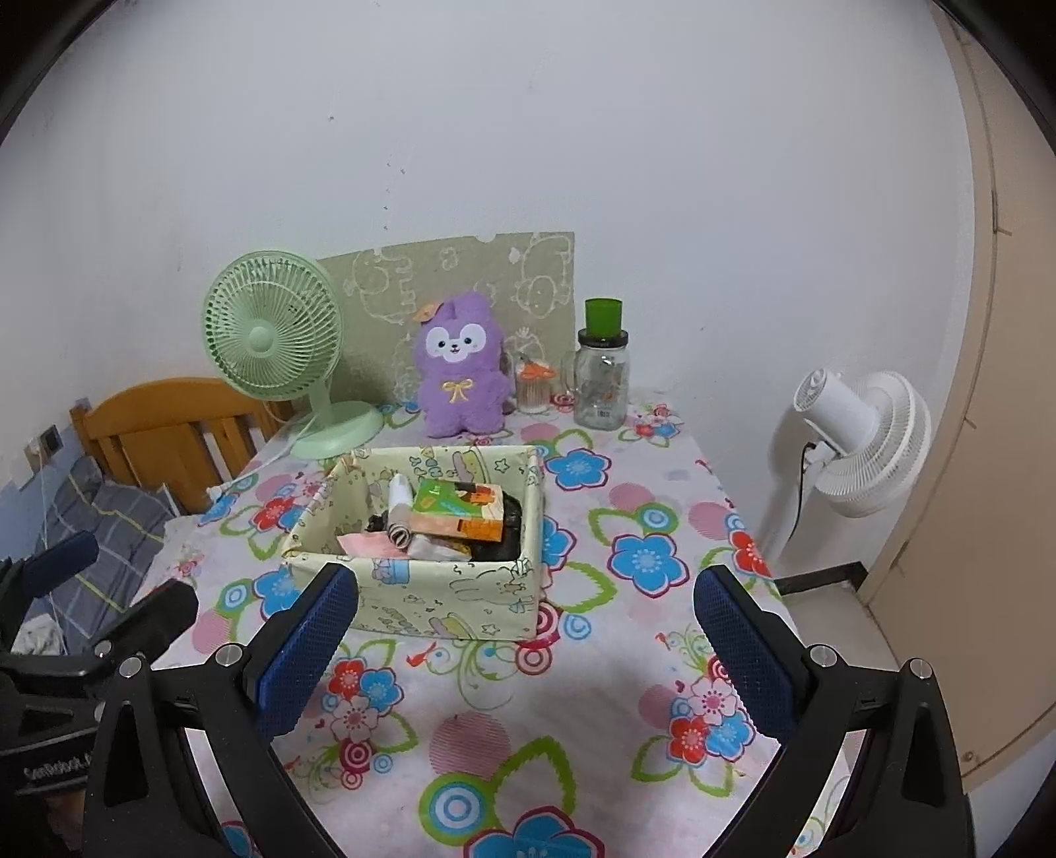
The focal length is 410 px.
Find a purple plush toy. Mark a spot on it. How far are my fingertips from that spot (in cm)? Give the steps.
Where the fingertips would meet: at (528, 564), depth ≈ 12.9 cm
Purple plush toy: at (461, 371), depth ≈ 57.5 cm
Forward = object depth - fingertip depth = 57.5 - 12.9 = 44.6 cm
Right of the fingertips ≈ -9.4 cm
Down from the fingertips ≈ -15.3 cm
Total distance = sqrt(forward^2 + right^2 + down^2) = sqrt(44.6^2 + (-9.4)^2 + (-15.3)^2) = 48.1 cm
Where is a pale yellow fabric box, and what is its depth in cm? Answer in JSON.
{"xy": [423, 598], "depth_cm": 27.6}
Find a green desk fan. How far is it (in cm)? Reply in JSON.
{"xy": [274, 337], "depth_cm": 42.9}
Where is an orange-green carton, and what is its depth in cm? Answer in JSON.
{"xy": [459, 509], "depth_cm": 30.8}
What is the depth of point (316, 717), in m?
0.24
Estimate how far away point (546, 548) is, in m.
0.40
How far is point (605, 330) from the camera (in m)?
0.53
